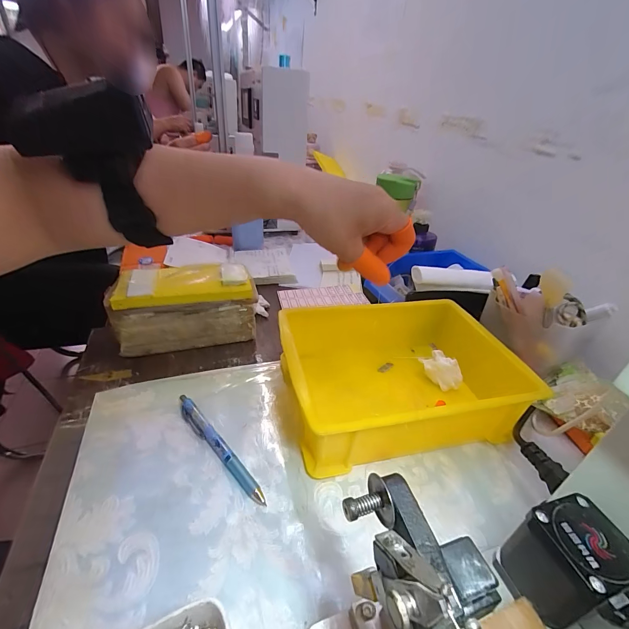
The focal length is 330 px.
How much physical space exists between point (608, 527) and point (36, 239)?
0.382 meters

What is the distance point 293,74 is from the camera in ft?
2.111

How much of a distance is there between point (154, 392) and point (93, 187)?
228 mm

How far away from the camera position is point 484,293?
451 millimetres

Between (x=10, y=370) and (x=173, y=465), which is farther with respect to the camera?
(x=10, y=370)

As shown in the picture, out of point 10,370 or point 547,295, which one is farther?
point 10,370

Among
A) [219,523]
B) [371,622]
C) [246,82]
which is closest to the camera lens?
[371,622]

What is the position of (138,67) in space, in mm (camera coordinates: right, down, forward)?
(-390, -547, 728)

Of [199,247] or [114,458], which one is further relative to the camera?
[199,247]

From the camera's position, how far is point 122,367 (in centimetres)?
38.9

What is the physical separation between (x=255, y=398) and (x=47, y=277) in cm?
70.3

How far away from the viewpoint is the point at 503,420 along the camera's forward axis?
0.318 metres

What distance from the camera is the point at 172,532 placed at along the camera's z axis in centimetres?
25.1

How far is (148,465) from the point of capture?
0.952 feet

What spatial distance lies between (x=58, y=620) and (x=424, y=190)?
74.8cm

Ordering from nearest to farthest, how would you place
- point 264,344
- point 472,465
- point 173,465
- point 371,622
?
point 371,622 → point 173,465 → point 472,465 → point 264,344

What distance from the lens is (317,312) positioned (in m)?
0.393

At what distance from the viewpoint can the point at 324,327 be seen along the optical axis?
0.406 metres

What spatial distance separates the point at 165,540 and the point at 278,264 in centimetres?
48.8

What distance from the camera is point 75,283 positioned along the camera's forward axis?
77.5 centimetres

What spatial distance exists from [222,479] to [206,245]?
48.1 centimetres

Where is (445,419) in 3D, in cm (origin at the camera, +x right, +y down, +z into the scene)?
(11.4, 9.2, 28.6)

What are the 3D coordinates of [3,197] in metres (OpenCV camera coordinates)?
(-0.196, -0.073, 0.207)
